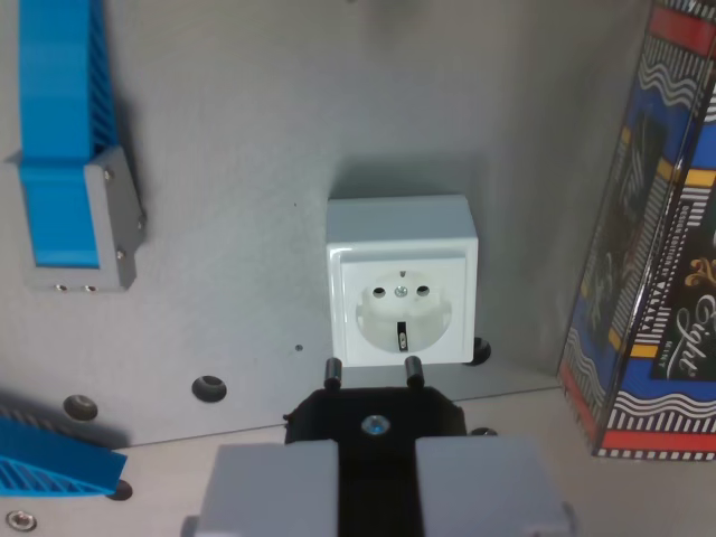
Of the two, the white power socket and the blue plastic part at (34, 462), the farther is the blue plastic part.
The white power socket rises 0.048 meters from the tabletop.
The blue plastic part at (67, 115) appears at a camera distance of 0.260 meters.
